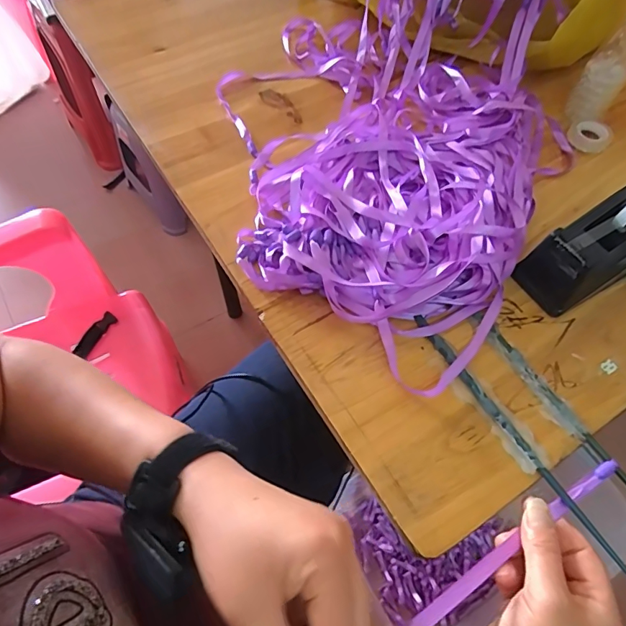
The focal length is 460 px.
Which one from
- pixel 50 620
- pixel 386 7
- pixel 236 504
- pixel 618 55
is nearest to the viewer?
pixel 50 620

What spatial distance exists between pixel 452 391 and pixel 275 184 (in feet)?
0.850

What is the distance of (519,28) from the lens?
0.515 m

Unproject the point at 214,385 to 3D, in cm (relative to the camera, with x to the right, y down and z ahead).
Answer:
(-12.3, 9.0, 56.9)

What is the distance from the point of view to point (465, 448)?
353mm

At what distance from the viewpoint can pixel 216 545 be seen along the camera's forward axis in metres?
0.236

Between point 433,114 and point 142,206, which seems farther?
point 142,206

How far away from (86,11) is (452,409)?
0.751 meters

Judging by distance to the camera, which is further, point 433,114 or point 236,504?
point 433,114

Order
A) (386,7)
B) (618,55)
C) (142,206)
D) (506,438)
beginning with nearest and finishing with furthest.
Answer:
(506,438), (618,55), (386,7), (142,206)

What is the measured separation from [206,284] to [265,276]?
37.60 inches

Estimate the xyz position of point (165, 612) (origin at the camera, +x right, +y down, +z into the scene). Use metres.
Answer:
(-0.117, 0.237, 0.359)

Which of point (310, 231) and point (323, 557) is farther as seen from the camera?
point (310, 231)

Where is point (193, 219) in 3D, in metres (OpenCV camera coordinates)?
(-0.124, -0.097, 0.475)

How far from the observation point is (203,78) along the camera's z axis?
0.584 meters

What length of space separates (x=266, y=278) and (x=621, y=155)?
436 millimetres

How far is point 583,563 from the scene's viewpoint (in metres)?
0.304

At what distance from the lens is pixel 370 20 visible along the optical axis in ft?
1.870

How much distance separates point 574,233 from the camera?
1.282ft

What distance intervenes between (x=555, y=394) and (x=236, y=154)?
15.83 inches

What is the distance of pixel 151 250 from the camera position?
1.480 metres

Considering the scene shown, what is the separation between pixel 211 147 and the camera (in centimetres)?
51.8

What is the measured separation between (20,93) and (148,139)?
1.802 meters
